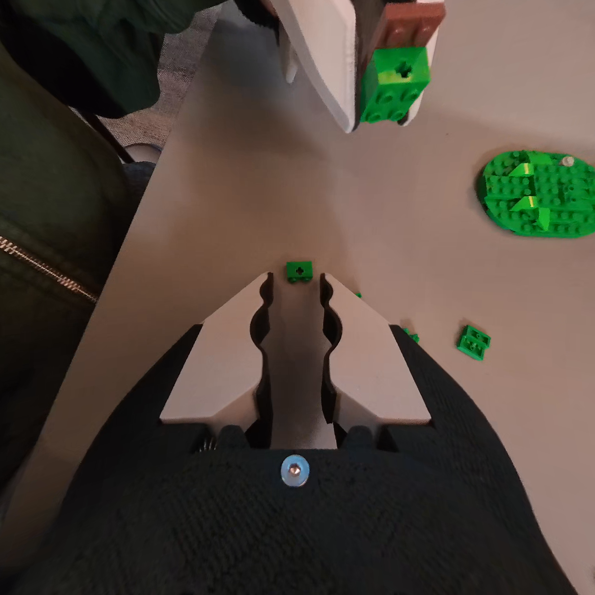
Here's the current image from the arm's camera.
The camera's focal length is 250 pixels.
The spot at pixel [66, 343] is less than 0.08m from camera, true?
No.
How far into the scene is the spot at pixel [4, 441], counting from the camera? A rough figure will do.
It's about 0.17m away.
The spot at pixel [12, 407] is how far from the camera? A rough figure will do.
It's about 0.17m away.
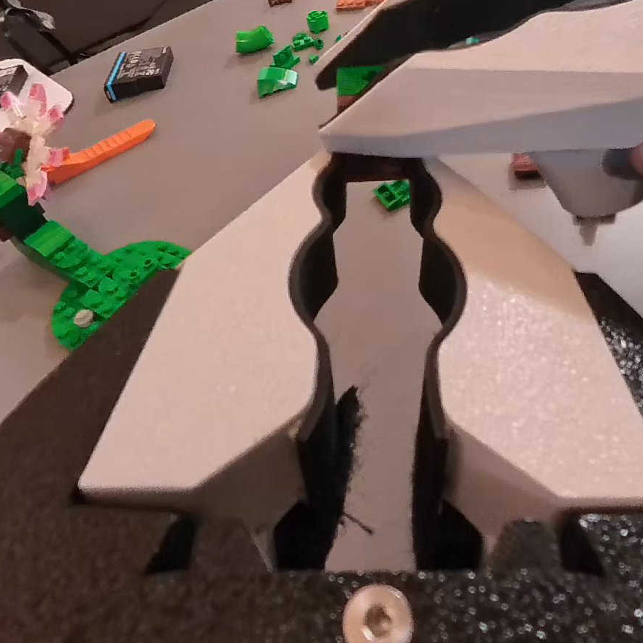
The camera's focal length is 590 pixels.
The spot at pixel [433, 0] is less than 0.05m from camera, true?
No.
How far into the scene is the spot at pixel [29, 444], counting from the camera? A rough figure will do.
It's about 0.08m away.
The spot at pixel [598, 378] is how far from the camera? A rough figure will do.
It's about 0.08m away.
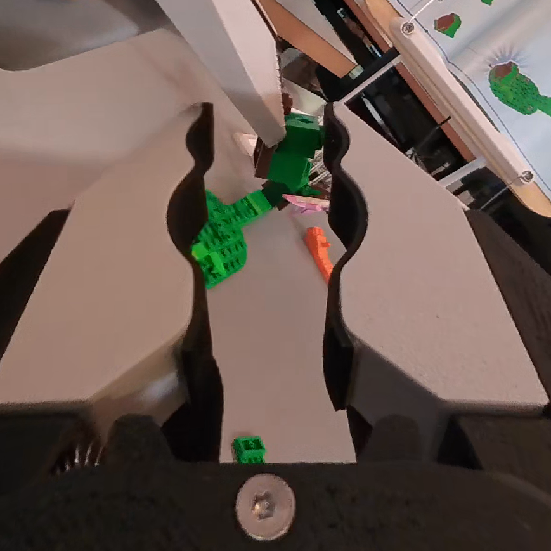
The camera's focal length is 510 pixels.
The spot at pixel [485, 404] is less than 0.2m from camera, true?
Yes.
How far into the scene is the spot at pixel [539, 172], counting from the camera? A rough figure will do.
It's about 0.51m away.
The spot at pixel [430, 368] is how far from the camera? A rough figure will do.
It's about 0.07m away.
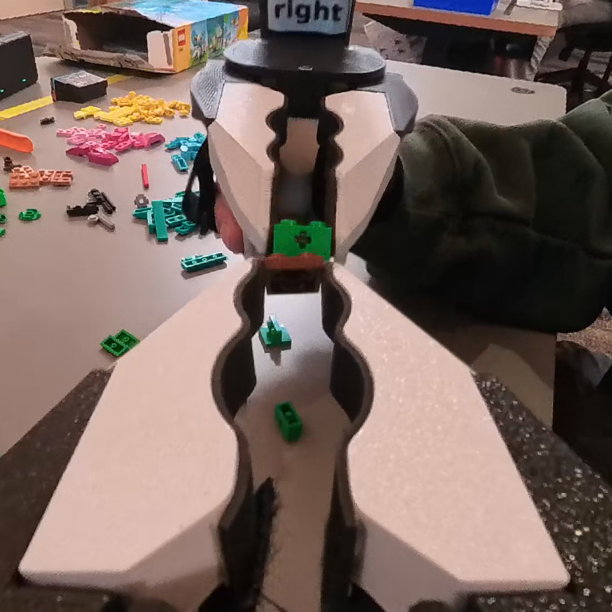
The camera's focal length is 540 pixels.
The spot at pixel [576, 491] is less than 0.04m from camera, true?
No.
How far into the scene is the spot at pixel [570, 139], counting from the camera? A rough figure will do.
It's about 0.32m away.
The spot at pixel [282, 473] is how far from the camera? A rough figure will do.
It's about 0.24m away.
